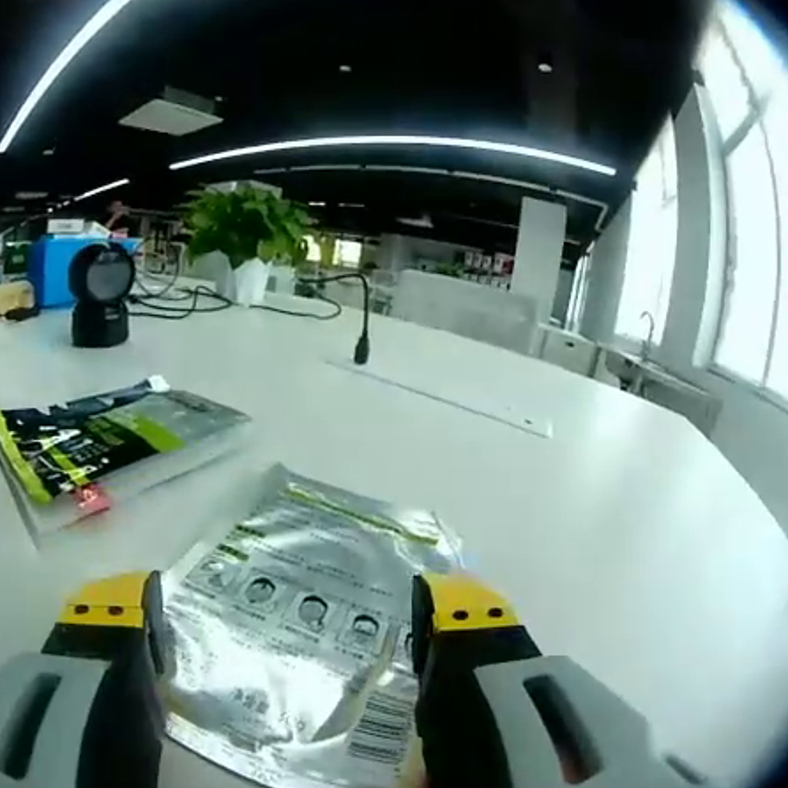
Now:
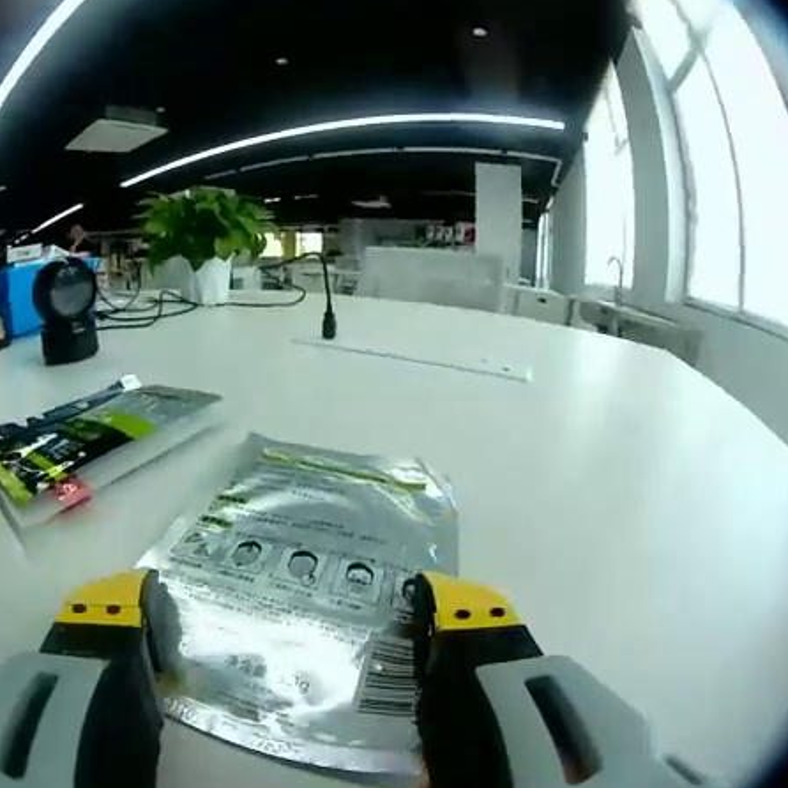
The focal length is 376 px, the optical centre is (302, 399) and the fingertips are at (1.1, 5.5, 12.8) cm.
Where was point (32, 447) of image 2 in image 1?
[54, 441]
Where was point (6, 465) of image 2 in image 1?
[25, 456]
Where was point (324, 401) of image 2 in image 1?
[349, 435]
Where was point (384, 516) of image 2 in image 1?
[394, 569]
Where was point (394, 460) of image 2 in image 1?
[410, 511]
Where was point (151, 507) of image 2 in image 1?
[169, 527]
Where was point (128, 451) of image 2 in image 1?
[152, 464]
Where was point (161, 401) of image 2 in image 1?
[188, 412]
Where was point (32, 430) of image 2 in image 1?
[54, 420]
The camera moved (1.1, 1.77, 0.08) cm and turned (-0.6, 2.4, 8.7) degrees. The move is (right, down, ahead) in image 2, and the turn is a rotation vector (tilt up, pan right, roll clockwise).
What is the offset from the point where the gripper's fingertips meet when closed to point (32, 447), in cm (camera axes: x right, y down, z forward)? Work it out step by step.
Match in image 1: (54, 441)
Lens distortion: too large to triangulate
Estimated depth ~ 18.0 cm
Right of the camera ~ -16.0 cm
Down from the camera ~ 2.9 cm
From the fingertips = (right, down, depth) - fingertips = (-16.0, 2.9, 18.0) - (1.1, 5.5, 12.8) = (-17.1, -2.6, 5.2) cm
Would closing now pinch that exact spot? no
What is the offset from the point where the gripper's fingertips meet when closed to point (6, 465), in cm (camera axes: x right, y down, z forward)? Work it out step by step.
Match in image 1: (25, 456)
Lens distortion: too large to triangulate
Estimated depth ~ 16.0 cm
Right of the camera ~ -16.7 cm
Down from the camera ~ 3.7 cm
From the fingertips = (right, down, depth) - fingertips = (-16.7, 3.7, 16.0) - (1.1, 5.5, 12.8) = (-17.8, -1.8, 3.2) cm
Would closing now pinch that exact spot? no
